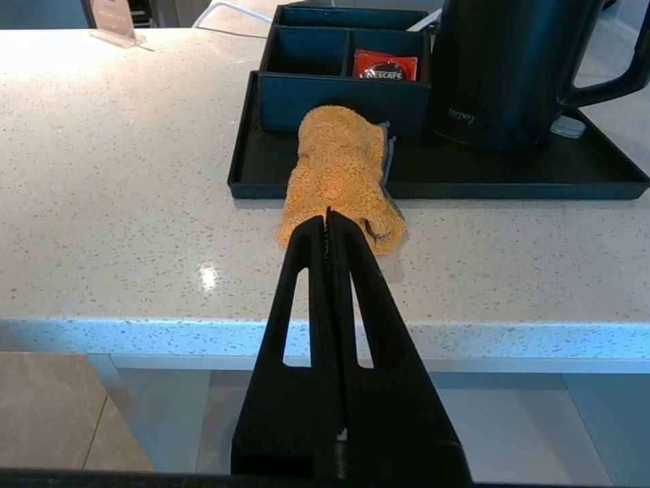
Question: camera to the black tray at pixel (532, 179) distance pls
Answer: The depth is 15.3 inches.

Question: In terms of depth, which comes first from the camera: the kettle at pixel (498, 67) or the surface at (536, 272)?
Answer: The surface at (536, 272) is closest.

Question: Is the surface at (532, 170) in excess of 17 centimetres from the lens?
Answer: yes

